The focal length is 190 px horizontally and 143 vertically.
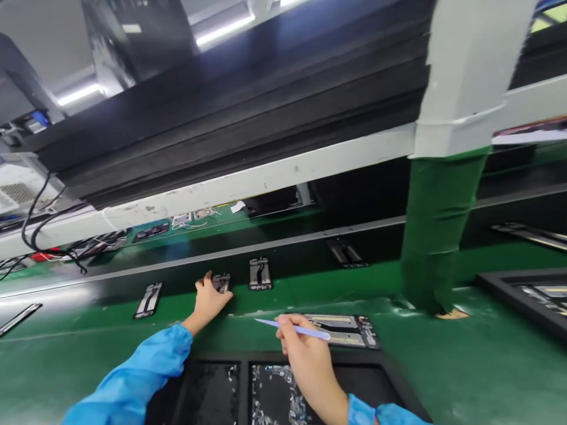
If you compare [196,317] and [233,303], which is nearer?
[196,317]

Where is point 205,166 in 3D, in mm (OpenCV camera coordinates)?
(-109, -89, 250)

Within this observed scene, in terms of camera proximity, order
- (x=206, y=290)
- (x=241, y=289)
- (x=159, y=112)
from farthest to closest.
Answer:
1. (x=241, y=289)
2. (x=206, y=290)
3. (x=159, y=112)

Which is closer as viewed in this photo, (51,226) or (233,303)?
(51,226)

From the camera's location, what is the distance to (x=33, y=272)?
920mm

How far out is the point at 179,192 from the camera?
0.825ft

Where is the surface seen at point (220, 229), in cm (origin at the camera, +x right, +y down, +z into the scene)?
(-33.8, 12.2, 98.4)

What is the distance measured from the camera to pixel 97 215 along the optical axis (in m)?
0.235

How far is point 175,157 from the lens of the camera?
0.752 feet

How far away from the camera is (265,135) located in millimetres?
238

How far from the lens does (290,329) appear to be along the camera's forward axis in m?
0.319

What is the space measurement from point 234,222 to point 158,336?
75.7cm

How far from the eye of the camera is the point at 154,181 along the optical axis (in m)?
0.247

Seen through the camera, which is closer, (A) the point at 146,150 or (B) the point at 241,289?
(A) the point at 146,150

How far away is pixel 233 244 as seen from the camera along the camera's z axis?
1.153 meters

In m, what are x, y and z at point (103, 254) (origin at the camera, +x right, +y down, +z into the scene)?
(-1.166, 0.369, 0.948)

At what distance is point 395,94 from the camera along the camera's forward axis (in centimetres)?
25.3

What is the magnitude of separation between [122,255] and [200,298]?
985mm

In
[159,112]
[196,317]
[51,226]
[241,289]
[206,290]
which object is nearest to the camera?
[159,112]

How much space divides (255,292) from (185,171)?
49.9cm

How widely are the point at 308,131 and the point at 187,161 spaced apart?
16.0 centimetres

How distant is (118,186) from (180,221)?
1044 millimetres

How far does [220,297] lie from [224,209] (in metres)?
0.831
